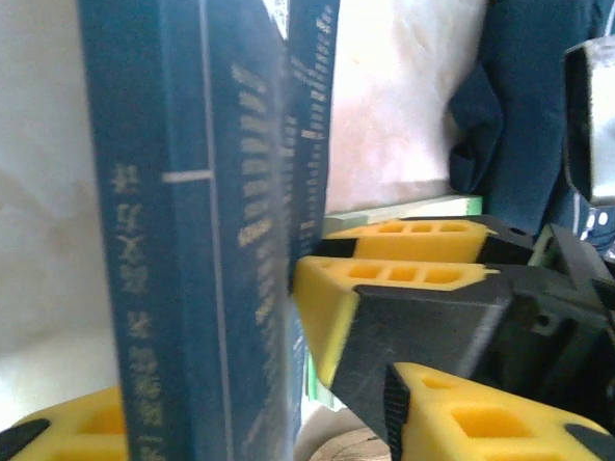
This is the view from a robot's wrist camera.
* **camera-to-point at x=101, y=266 distance (centimeters):** 11.1
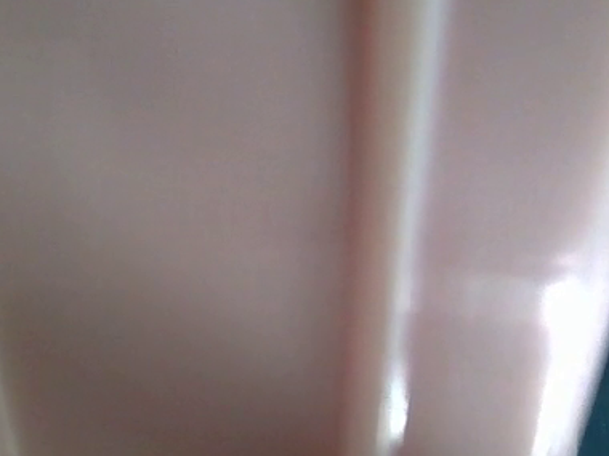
* **camera-to-point at x=476, y=184 distance (centimeters):** 6.0
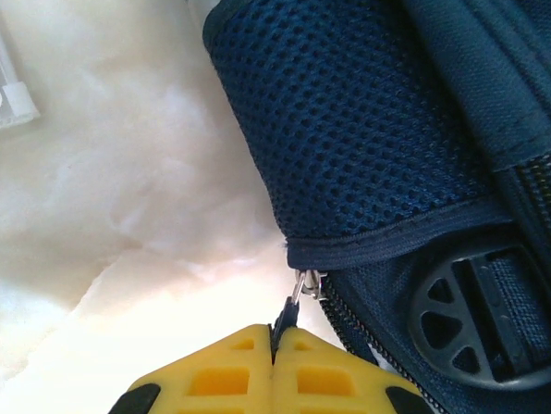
* **camera-to-point at x=10, y=266 distance (centimeters):** 11.8
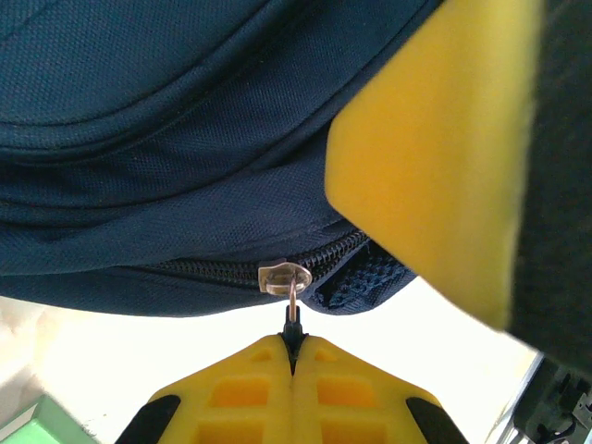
* **camera-to-point at x=170, y=346 distance (centimeters):** 15.3
